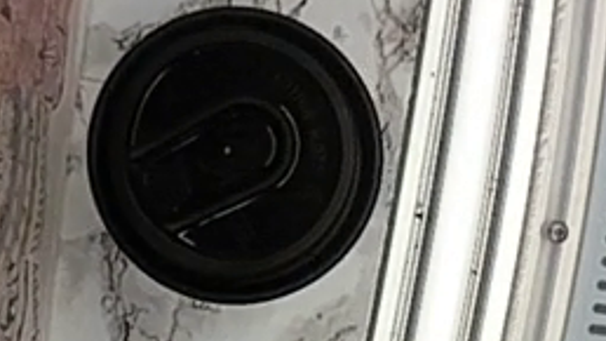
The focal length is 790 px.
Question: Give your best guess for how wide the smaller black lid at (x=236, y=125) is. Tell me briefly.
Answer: Edge to edge, the smaller black lid at (x=236, y=125) spans 8.6 cm.

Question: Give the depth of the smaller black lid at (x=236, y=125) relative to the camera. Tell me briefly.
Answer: Measured from the camera, the smaller black lid at (x=236, y=125) is 22.4 cm away.

